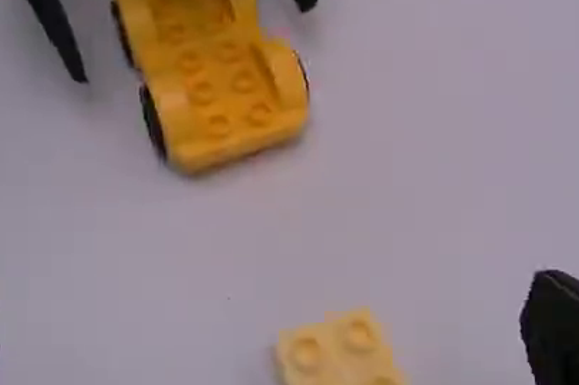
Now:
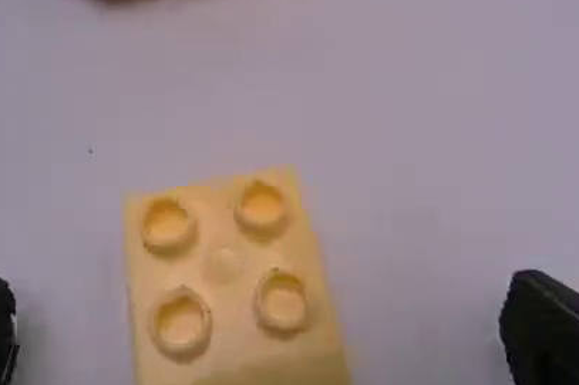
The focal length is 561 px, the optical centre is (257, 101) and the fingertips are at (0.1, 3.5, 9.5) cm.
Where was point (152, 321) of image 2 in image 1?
out of view
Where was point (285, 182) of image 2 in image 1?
[369, 319]
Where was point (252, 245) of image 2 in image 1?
[357, 361]
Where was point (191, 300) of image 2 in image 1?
out of view
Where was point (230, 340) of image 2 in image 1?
out of view
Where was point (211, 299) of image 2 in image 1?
out of view
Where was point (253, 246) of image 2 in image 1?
[358, 362]
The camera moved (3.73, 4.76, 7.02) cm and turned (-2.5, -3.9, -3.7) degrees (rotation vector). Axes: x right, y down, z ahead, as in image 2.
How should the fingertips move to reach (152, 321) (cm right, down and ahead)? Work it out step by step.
In image 1: out of view, so can't triangulate
Depth by eye ≈ 8.7 cm
Right of the camera = (x - centre x) × depth / focal length = (152 - 257) × 8.7 / 561 = -1.6 cm
Down from the camera = (y - centre y) × depth / focal length = (321 - 101) × 8.7 / 561 = 3.4 cm
Offset = (right, down, depth) - fingertips = (-1.6, 3.4, 8.7) - (0.1, 3.5, 9.5) = (-1.7, -0.1, -0.8) cm
Between the fingers? yes
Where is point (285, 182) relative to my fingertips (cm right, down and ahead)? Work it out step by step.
In image 1: (369, 319)
Lens distortion: small
Corrected for the turn = (369, 319) rotated by (2.5, 3.9, 3.7) degrees = (394, 302)
Disparity in y = 302 - 182 = 120 px
Pixels from centre = 302 - 101 = 201 px
Depth = (focal length × move down - pixels from centre × move ahead) / disparity = (561 × 4.76 - 201 × 7.02) / 120 = (2670.36 - 1411.02) / 120 = 1259.34 / 120 = 10.5 cm
Right of the camera = (x - centre x) × depth / focal length = (285 - 257) × 10.5 / 561 = 0.5 cm
Down from the camera = (y - centre y) × depth / focal length = (182 - 101) × 10.5 / 561 = 1.5 cm
Offset = (right, down, depth) - fingertips = (0.5, 1.5, 10.5) - (0.1, 3.5, 9.5) = (0.4, -2.0, 1.0) cm
Between the fingers? no
